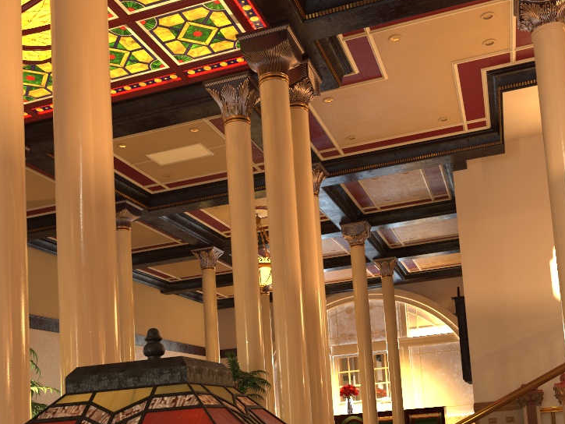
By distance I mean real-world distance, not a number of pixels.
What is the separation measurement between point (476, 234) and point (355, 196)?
334cm

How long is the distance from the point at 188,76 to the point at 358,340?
8047 mm

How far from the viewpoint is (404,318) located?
2411cm

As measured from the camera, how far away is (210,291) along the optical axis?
57.0 feet

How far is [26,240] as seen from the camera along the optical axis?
3502 mm

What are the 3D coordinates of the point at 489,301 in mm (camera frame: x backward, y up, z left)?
(-12742, -1673, -3951)

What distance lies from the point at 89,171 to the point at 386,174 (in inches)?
387

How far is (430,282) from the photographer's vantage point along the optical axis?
958 inches

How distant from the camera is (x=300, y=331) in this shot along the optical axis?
770 cm

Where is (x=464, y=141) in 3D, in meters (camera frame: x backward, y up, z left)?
(-12.76, 1.25, -3.30)

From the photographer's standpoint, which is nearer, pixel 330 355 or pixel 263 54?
pixel 263 54

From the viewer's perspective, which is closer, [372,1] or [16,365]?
[16,365]

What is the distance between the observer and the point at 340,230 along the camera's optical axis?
17058mm

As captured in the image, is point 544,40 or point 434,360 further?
point 434,360

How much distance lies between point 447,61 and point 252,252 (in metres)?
4.00

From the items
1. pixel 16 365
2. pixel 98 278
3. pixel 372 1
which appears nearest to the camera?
pixel 16 365

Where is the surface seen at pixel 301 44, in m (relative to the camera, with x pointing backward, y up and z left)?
(-8.97, 2.02, -0.20)

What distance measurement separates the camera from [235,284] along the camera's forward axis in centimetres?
896

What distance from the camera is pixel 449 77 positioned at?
10731 millimetres

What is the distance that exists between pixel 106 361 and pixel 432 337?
21.0 metres

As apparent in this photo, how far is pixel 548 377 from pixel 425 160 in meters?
8.32

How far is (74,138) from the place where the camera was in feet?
14.1

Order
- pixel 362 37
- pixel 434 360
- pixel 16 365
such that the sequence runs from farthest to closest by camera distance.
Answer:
pixel 434 360 → pixel 362 37 → pixel 16 365
